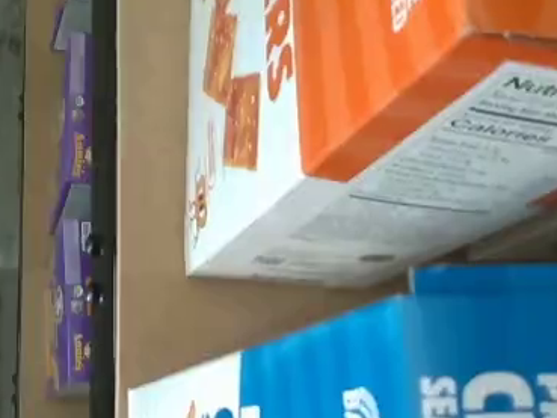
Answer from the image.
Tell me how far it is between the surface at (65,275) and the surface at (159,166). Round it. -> 46 centimeters
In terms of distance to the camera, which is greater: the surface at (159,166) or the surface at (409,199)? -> The surface at (159,166), I'd say.
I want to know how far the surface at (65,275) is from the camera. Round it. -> I'd estimate 77 centimeters.
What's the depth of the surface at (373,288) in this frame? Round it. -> The surface at (373,288) sits about 35 centimeters away.
